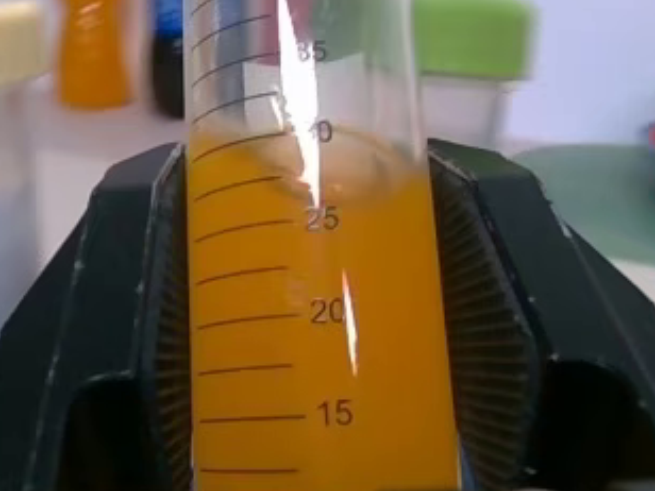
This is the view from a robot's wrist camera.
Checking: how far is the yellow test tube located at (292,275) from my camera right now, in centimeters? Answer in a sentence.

The estimated depth of the yellow test tube located at (292,275) from the camera is 8.6 centimeters.

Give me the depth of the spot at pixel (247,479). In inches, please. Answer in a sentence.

From the lens, the spot at pixel (247,479) is about 3.4 inches away.

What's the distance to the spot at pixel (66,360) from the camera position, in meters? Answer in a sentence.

Seen from the camera, the spot at pixel (66,360) lies at a depth of 0.065 meters.

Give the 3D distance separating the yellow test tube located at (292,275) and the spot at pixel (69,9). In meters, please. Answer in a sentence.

A straight line from the yellow test tube located at (292,275) to the spot at pixel (69,9) would be 0.636 meters long.

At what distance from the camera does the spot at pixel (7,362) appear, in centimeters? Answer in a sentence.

The spot at pixel (7,362) lies at roughly 6.6 centimeters from the camera.

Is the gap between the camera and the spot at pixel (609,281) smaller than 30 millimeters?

No

